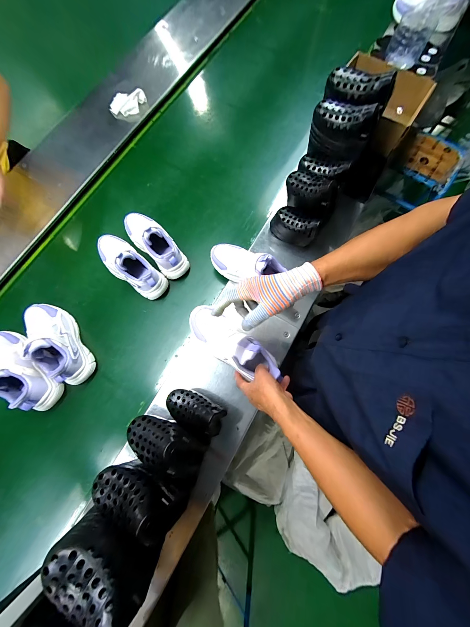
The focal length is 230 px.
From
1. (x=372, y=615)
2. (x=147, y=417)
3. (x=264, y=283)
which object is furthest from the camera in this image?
(x=372, y=615)

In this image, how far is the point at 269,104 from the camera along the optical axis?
90.5cm

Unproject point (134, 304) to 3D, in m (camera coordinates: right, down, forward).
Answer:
(-0.290, -0.025, 0.652)

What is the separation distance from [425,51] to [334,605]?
2476 mm

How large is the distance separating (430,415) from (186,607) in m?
0.939

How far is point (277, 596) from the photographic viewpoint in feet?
3.889

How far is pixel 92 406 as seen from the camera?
590mm

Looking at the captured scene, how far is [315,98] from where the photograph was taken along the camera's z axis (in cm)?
85.4

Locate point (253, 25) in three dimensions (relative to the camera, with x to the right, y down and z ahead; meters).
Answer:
(0.076, -1.163, 0.918)

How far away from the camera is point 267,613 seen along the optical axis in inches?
44.33

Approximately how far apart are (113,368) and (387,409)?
0.620 metres

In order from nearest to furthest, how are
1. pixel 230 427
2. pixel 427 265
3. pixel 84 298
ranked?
pixel 427 265 < pixel 230 427 < pixel 84 298

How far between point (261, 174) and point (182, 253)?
414mm

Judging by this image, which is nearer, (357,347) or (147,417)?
(357,347)

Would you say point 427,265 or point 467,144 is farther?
point 467,144

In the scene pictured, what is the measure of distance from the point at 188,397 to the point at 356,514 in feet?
1.094

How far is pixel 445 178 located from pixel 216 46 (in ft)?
3.456

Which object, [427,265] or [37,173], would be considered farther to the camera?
[37,173]

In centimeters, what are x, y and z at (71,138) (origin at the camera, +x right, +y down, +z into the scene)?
(-51.6, -55.3, 71.7)

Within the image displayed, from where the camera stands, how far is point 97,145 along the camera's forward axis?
29.86 inches

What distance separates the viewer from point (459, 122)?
1.748 meters

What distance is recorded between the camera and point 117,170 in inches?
29.78

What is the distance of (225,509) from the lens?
45.86 inches
